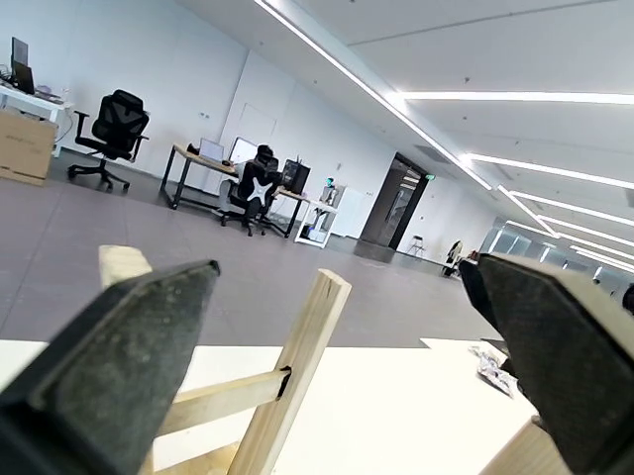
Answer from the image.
1. Which sits further from the lens, the spot at 389,422 or the spot at 416,372?
It would be the spot at 416,372.
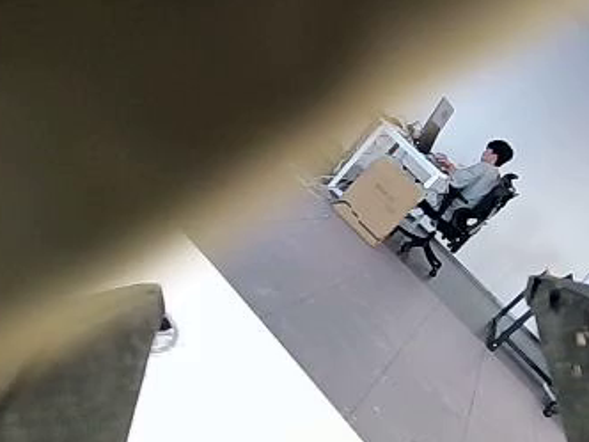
2. Which sits further from the lens, the spot at 54,11 or the spot at 87,229?
It would be the spot at 87,229.
